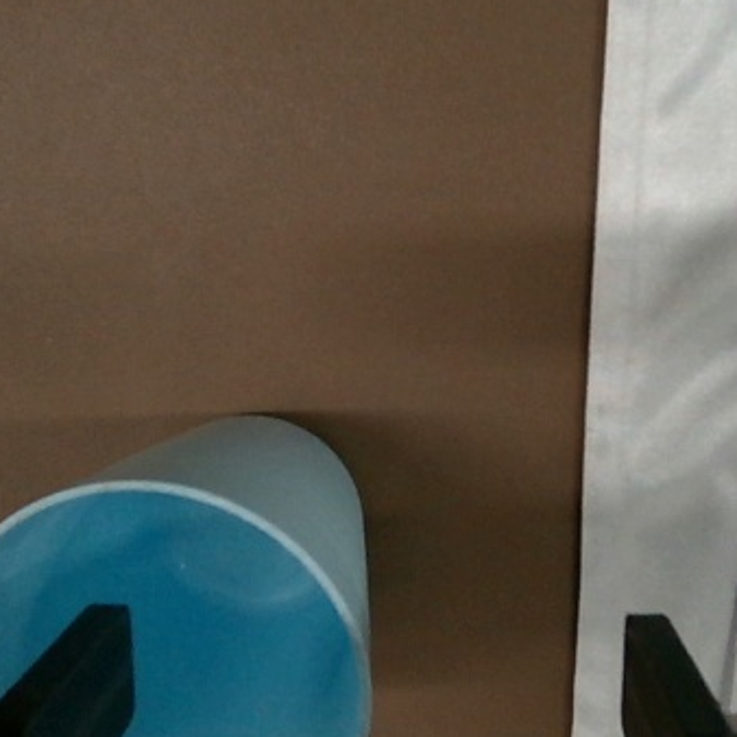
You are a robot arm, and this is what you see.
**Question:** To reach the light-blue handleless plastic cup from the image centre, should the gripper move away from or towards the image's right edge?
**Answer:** away from

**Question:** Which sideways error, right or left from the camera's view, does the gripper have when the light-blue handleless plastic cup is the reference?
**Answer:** right

